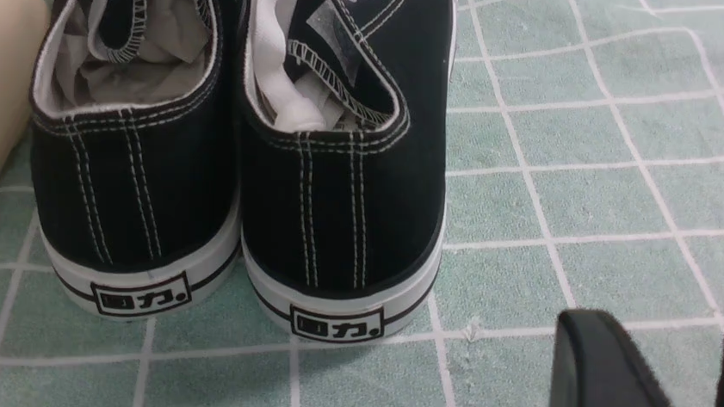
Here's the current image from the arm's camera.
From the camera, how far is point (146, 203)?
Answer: 23.2 cm.
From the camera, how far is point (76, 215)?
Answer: 23.1 cm.
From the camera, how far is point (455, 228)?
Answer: 29.5 cm.
